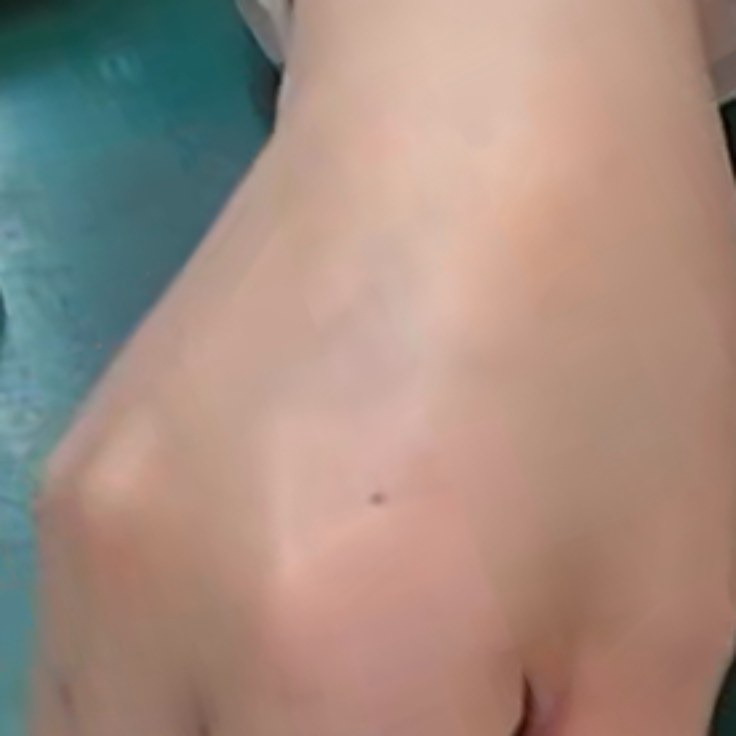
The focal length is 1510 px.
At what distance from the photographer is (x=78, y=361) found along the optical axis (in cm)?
26.5

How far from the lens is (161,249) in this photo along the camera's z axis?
0.291m

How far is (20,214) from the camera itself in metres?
0.291

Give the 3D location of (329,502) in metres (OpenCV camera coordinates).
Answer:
(-0.004, 0.012, 0.137)

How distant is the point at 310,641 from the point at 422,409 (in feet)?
0.079

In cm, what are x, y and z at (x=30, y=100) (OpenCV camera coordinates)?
(-7.2, -5.7, 31.4)

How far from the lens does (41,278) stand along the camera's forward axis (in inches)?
10.95

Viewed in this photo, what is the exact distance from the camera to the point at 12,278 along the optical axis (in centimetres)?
27.7

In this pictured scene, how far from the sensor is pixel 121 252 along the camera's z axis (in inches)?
11.40

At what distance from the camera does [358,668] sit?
0.134m

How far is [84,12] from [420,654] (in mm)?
247

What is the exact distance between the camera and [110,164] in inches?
12.07

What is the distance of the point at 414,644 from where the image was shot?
135 millimetres

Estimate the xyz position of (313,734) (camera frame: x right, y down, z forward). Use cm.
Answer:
(-0.5, 3.2, 13.3)

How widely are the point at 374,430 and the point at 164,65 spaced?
0.211 m
